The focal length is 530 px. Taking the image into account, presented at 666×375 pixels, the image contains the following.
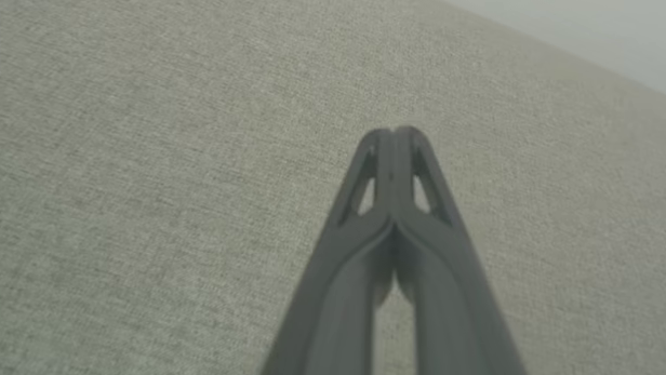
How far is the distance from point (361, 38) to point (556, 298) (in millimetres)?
202

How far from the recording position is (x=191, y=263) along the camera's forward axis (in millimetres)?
210

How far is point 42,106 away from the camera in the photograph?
236mm

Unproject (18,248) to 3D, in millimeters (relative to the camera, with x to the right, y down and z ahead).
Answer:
(-104, 19, 198)

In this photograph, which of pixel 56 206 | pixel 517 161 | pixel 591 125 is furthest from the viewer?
pixel 591 125

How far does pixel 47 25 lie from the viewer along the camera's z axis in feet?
0.878

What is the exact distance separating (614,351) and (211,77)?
0.232 m

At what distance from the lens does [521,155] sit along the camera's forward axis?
12.01 inches

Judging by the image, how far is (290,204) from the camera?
0.778 feet

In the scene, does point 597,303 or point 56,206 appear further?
point 597,303

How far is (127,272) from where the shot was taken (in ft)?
0.665

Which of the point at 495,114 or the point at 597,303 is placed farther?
the point at 495,114

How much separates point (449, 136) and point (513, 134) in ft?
0.164

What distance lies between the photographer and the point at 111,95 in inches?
9.87

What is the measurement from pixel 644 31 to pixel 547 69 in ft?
1.109

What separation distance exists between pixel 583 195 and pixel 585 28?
444mm

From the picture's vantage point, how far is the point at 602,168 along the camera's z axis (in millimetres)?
321

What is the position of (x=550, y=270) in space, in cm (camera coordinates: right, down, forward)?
(10.6, 4.1, 25.3)

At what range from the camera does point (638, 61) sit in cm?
65.2

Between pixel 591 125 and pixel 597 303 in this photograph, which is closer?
pixel 597 303

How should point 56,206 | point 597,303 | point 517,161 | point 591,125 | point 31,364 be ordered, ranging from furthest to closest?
point 591,125, point 517,161, point 597,303, point 56,206, point 31,364

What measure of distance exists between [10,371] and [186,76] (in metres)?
0.145

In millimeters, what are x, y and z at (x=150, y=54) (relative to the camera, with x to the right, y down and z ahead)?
(-91, -67, 275)
